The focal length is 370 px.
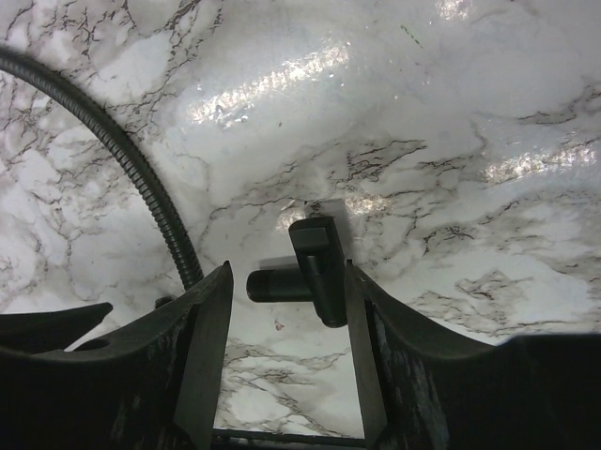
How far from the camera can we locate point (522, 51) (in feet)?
0.49

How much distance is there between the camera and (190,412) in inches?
3.70

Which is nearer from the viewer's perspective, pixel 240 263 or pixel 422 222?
pixel 422 222

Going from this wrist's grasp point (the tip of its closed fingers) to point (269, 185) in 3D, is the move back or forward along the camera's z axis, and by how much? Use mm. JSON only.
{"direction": "forward", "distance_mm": 64}

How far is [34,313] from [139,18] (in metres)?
0.18

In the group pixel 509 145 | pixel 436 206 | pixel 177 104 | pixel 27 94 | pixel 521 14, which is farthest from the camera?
pixel 27 94

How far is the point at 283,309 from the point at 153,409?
0.588ft

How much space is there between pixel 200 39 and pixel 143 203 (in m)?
0.12

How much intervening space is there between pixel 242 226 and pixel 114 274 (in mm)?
132

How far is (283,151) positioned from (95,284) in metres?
0.21

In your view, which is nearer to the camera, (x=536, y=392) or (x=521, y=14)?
(x=536, y=392)

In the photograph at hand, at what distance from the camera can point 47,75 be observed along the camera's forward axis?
0.734 feet

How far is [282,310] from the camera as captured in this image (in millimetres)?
250

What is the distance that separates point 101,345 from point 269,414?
0.26 meters

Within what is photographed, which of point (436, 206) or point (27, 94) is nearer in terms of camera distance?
point (436, 206)

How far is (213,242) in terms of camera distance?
24.4 centimetres

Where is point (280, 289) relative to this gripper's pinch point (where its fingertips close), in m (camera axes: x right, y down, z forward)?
(-0.007, 0.017, 0.070)

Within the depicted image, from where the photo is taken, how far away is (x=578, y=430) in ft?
0.10

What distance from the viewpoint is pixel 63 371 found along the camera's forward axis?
4.6cm

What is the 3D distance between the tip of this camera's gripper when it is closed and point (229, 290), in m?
0.02

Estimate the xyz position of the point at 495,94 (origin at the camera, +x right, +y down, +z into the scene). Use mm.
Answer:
(84, -58, 159)

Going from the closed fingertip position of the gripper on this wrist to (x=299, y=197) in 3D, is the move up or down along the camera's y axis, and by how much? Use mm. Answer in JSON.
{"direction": "up", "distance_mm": 37}

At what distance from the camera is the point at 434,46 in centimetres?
16.0

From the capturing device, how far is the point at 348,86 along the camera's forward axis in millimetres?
178

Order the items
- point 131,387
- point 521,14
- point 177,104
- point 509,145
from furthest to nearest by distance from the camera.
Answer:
point 177,104 > point 509,145 > point 521,14 > point 131,387

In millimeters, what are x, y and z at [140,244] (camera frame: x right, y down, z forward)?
(-118, 13, 267)

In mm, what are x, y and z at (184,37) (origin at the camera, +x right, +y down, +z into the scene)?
(-63, -100, 194)
